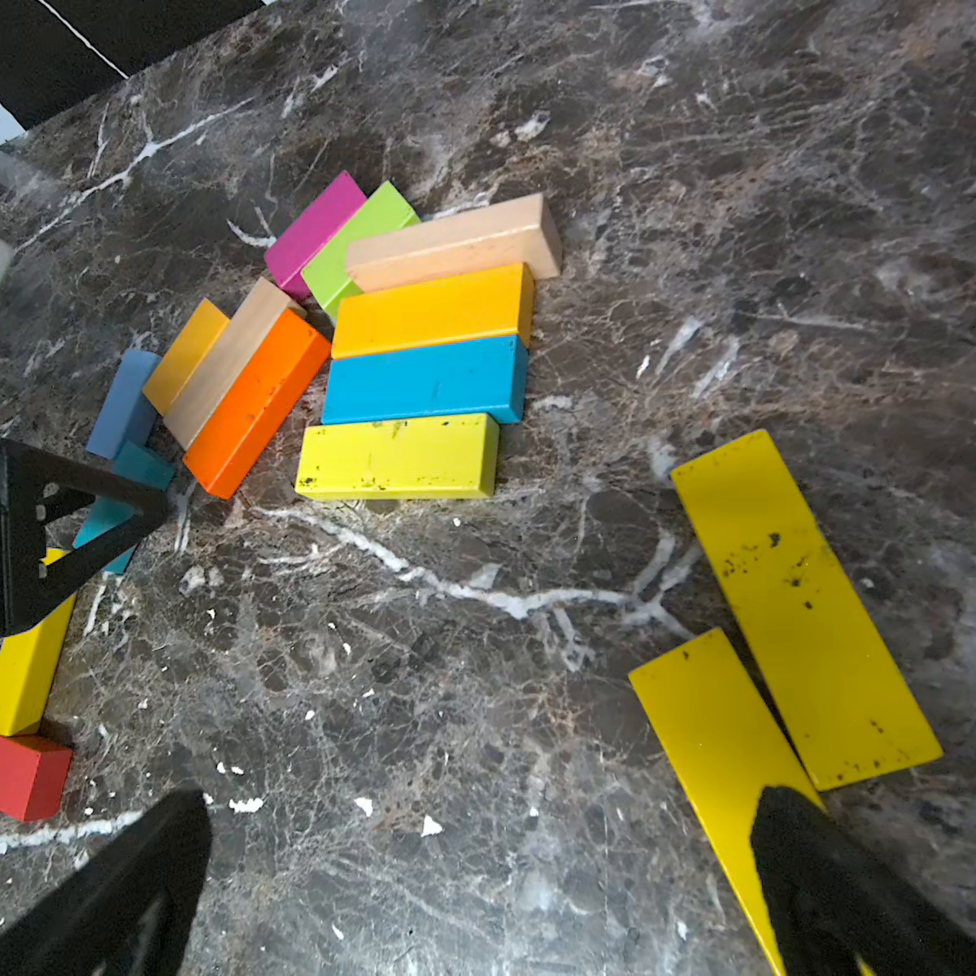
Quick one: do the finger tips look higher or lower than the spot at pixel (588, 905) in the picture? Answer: The finger tips are higher in the picture.
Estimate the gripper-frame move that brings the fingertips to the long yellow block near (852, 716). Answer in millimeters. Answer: Move 97 mm right, 21 mm down and 41 mm forward.
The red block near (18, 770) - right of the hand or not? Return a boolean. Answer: False
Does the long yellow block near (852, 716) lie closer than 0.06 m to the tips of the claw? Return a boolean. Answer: False
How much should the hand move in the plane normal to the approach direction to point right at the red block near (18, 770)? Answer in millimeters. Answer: To center the red block near (18, 770) on the tool axis, the gripper moves 223 mm left and 140 mm down.
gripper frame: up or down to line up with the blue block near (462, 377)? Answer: In gripper coordinates, pointing straight at the blue block near (462, 377) requires the gripper to move up.
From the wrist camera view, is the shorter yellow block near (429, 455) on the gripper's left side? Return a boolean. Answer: True
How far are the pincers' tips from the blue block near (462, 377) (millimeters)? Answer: That's about 156 mm.
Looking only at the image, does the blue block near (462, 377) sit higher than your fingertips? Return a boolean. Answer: True.
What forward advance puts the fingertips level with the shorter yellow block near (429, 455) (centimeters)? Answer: About 13.7 cm, forward only.
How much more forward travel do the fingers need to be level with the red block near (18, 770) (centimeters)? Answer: 11.9 cm from the fingertips.
